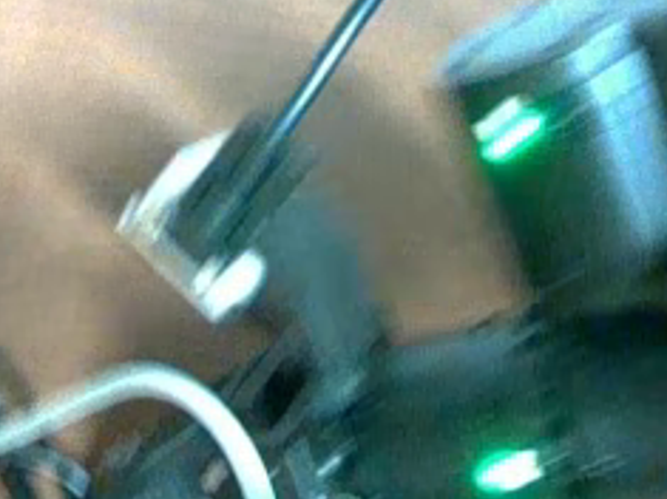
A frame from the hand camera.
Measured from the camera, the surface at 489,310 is 40.7 cm away.
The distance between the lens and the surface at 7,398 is 30.7 cm.
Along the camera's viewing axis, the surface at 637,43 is 17.3 cm out.
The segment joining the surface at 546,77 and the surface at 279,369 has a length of 11.0 cm.
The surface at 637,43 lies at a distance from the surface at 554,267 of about 4.9 cm.
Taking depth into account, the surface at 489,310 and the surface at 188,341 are 13.8 cm apart.
